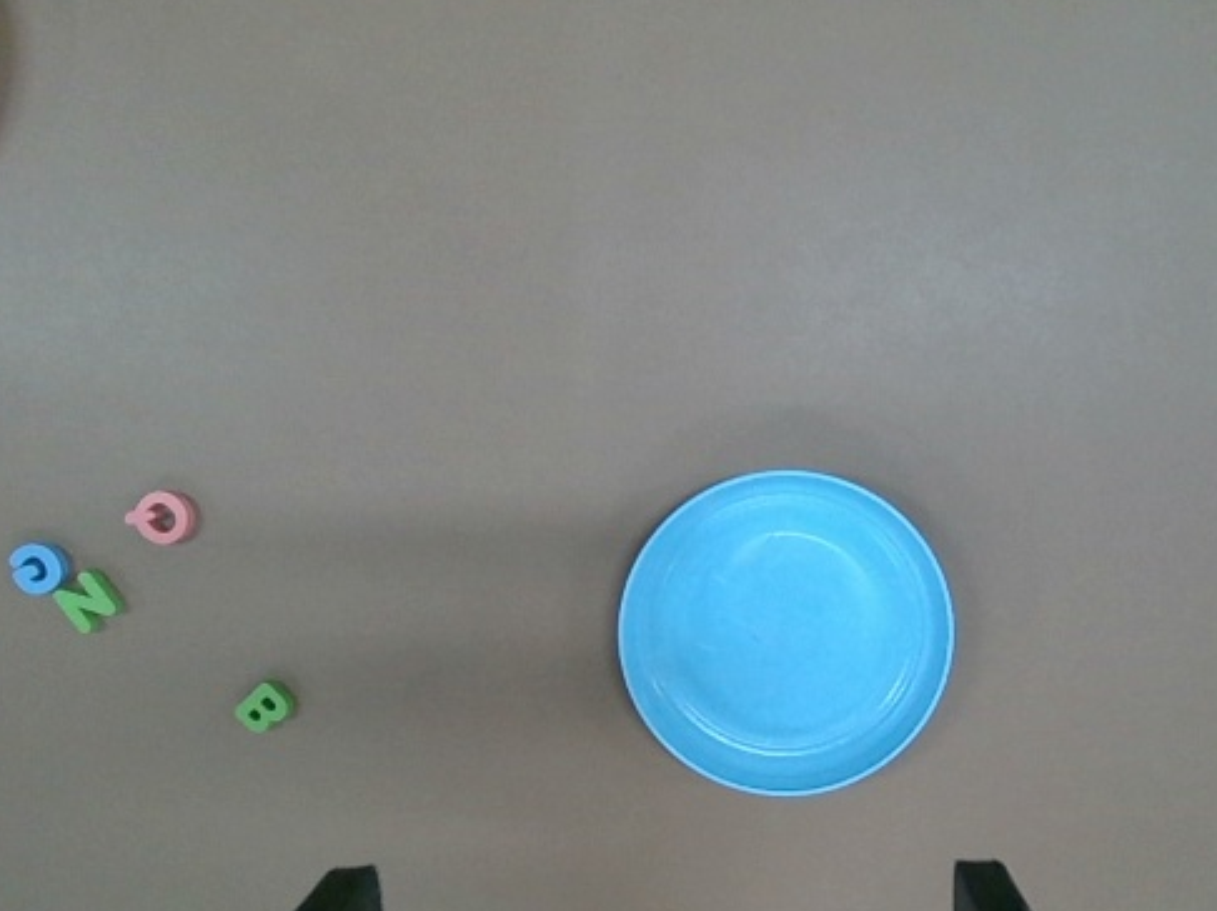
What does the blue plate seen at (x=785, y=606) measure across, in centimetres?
Approx. 19.7cm.
